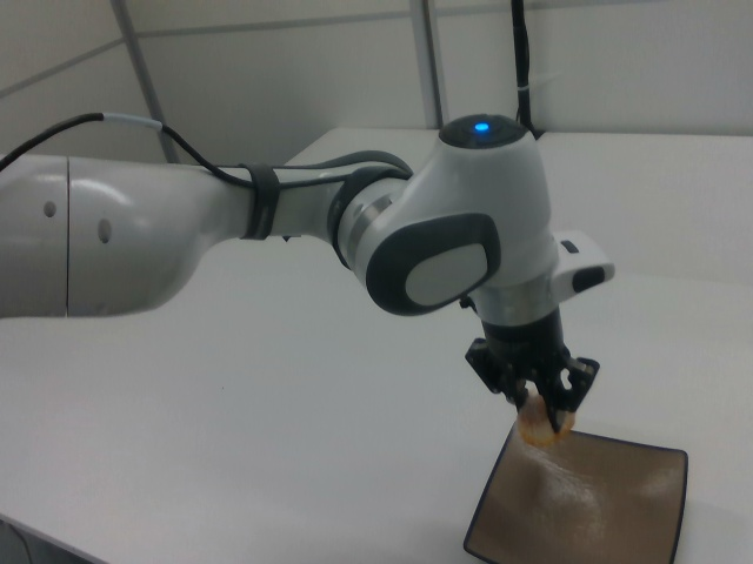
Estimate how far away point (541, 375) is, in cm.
70.0
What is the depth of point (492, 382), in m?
0.757
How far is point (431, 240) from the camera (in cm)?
54.2
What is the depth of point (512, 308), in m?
0.623
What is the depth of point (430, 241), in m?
0.542
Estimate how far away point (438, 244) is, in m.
0.542
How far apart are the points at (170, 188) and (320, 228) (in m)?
0.184
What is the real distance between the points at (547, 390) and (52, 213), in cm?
48.3
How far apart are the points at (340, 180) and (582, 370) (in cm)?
29.4
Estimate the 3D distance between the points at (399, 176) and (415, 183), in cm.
5.3
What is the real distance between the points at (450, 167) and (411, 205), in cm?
4.1
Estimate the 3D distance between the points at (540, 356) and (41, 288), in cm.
43.1
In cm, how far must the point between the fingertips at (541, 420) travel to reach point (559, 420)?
3.1
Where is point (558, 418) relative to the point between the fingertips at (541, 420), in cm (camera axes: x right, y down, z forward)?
1.1, -0.7, -2.8
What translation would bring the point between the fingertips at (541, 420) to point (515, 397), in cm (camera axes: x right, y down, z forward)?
-3.3, -2.8, -2.4
